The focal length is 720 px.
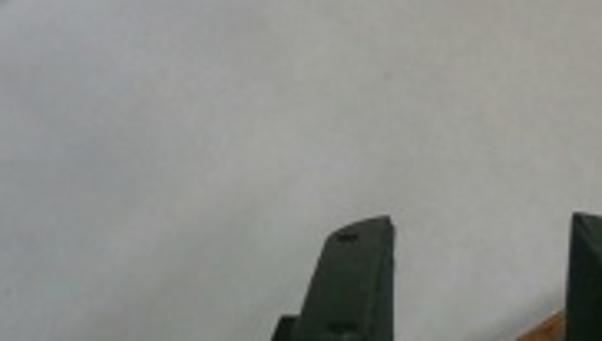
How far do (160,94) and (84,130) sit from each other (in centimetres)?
1.8

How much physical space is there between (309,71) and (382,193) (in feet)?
0.116

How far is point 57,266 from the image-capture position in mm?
152

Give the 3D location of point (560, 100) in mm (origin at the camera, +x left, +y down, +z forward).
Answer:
(-67, -18, 179)

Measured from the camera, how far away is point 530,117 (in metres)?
0.176

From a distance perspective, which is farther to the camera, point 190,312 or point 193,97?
point 193,97

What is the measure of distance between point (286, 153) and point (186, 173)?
22mm

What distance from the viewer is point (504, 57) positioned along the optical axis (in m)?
0.183

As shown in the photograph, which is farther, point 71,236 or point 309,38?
point 309,38

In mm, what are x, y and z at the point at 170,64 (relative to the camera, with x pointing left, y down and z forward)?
(29, -24, 174)

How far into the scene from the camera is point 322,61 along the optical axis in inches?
7.01

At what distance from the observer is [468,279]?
15.6 cm

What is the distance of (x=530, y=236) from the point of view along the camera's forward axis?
16.2cm

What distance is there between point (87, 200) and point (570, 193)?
0.359 ft

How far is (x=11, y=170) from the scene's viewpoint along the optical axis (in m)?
0.160

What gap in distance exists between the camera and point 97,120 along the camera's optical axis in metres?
0.167

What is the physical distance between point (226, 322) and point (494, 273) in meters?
0.060

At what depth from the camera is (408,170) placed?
0.548 feet

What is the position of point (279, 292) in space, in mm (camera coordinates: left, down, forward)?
(4, 26, 152)

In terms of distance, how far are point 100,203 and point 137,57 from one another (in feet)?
0.120
